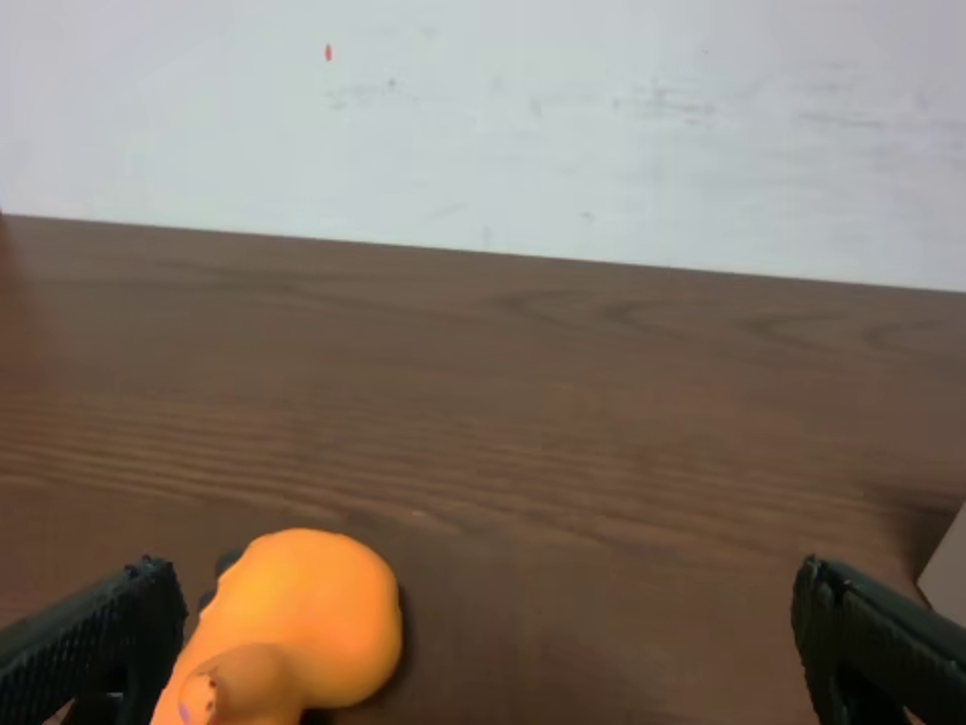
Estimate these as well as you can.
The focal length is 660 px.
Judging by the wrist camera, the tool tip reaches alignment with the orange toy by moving down.
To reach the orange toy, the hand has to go left.
